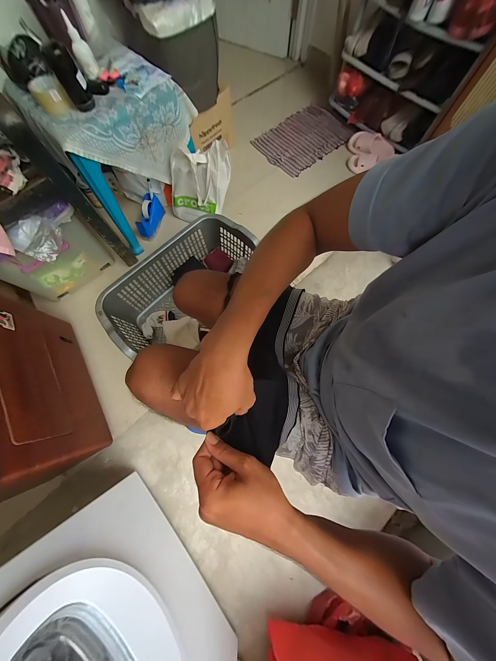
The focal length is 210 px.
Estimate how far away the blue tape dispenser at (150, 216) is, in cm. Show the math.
Edges: (157, 196), (143, 238)
Physical size ≈ 21.1 cm
Size in the image = √((157 - 143)² + (238 - 196)²) = 44 px
Depth = focal length × physical size / size in the image = 210 × 21.1 / 44 = 100.7 cm
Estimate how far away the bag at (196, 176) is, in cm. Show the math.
Edges: (215, 140), (215, 214)
Physical size ≈ 33.4 cm
Size in the image = 214 - 140 = 74 px
Depth = focal length × physical size / size in the image = 210 × 33.4 / 74 = 94.8 cm
